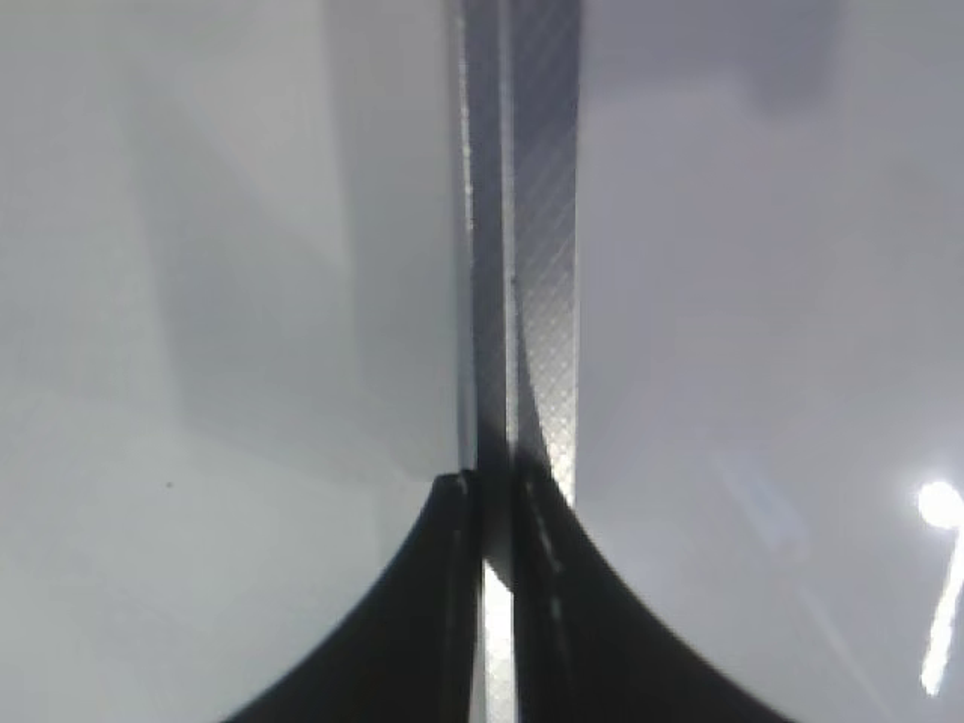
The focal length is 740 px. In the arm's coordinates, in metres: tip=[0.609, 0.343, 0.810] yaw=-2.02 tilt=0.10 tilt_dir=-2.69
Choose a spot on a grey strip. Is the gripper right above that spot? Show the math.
Grey strip: at (527, 226)
Spot straight below the gripper: (492, 477)
Offset right in the image ≈ 0.006 m
Offset up in the image ≈ 0.047 m
Image right, in the arm's axes = (cos(yaw), sin(yaw)) = (cos(-2.02), sin(-2.02)) = (-0.434, -0.901)
Image up, in the arm's axes = (-sin(yaw), cos(yaw)) = (0.901, -0.434)
Move = offset right × image right + offset up × image up = 0.006 × (-0.434, -0.901) + 0.047 × (0.901, -0.434) = (0.040, -0.026) m
New position = tip + move = (0.609, 0.343) + (0.040, -0.026) = (0.649, 0.317) m
Distance to move = √(0.040² + (-0.026)²) = 0.048 m
Lined up (within 0.02 m)? 0.048 ≥ 0.02, so no
